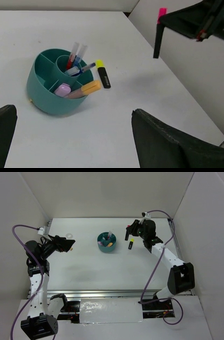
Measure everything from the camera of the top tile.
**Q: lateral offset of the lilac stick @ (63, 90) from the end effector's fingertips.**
Approximately 2.9 centimeters to the left.

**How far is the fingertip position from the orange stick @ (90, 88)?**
About 31.7 centimeters from the orange stick @ (90, 88).

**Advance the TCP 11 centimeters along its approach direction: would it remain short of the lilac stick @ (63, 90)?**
yes

